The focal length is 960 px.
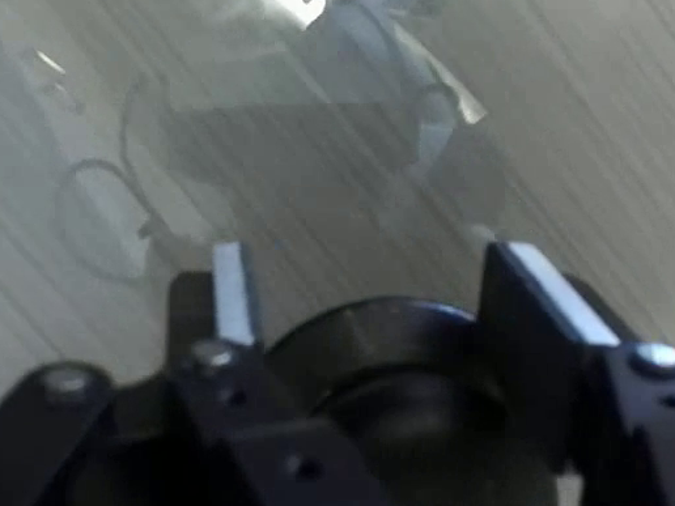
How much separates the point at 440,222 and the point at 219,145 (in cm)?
4.9

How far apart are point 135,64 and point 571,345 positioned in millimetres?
101

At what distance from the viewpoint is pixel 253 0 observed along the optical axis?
0.621 ft

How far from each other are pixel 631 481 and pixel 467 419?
4.5 cm

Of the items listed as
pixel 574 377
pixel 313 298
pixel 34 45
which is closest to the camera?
pixel 574 377

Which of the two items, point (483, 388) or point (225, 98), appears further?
point (225, 98)

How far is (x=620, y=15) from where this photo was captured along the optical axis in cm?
19.9

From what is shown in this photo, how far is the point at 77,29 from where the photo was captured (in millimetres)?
186

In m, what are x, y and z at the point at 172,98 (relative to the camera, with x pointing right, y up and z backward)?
(-0.034, 0.032, -0.192)

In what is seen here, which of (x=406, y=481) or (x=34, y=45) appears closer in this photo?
(x=406, y=481)

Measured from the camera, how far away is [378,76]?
19.6 centimetres

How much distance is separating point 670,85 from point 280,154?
8.0 centimetres

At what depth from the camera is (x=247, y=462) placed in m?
0.101

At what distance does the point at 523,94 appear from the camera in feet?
0.660

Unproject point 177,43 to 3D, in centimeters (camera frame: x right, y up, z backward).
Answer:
(-3.2, 4.2, -18.9)

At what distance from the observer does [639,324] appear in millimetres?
217

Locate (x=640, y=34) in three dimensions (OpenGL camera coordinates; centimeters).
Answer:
(6.0, 4.4, -20.1)

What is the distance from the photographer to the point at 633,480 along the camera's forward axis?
10.9 cm

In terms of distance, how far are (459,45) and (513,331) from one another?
66 mm

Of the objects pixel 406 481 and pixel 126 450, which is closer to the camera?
pixel 126 450

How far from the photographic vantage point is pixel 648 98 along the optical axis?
0.205 m

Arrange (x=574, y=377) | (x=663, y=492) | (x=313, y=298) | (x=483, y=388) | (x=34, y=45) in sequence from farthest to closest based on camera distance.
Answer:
(x=313, y=298) > (x=34, y=45) > (x=483, y=388) > (x=574, y=377) > (x=663, y=492)

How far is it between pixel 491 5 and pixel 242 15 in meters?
0.050
